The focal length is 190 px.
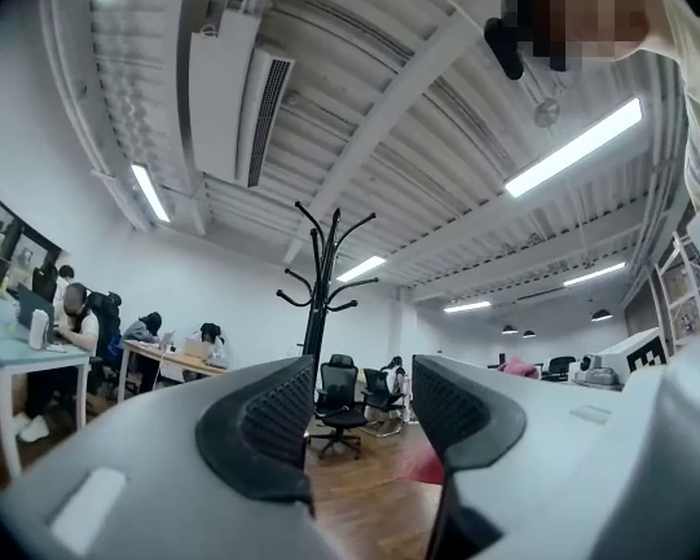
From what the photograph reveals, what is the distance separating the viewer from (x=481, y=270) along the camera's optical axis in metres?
3.25

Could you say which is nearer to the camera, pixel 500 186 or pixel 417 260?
pixel 500 186

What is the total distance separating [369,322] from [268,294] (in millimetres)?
2261

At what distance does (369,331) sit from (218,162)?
404.9 centimetres

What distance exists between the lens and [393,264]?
10.931 feet

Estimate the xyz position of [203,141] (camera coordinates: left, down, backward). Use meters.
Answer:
(1.338, -1.198, -1.272)

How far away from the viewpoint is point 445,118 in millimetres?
1164

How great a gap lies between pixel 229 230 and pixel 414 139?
11.282 feet

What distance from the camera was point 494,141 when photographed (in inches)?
47.85

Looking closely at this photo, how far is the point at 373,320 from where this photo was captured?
176.08 inches

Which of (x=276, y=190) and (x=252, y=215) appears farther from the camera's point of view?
(x=252, y=215)

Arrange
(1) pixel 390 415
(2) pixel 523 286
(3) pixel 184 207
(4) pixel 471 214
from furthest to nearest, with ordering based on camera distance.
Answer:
(2) pixel 523 286 > (1) pixel 390 415 > (3) pixel 184 207 > (4) pixel 471 214

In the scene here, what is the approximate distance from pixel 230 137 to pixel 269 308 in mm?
2813

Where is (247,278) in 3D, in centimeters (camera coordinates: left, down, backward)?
(185.8, -0.2, -335.8)

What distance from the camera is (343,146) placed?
1.58m

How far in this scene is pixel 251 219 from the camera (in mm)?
2883

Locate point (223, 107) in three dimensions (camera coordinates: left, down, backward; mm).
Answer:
(975, -1247, -992)

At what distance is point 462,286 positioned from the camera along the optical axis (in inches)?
141.79

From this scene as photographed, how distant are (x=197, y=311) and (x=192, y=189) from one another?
195.5 cm

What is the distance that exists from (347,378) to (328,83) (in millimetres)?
3075

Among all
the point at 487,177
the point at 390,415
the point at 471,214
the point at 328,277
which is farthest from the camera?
the point at 390,415

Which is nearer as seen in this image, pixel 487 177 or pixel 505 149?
pixel 505 149

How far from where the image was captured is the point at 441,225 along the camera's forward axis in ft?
8.12
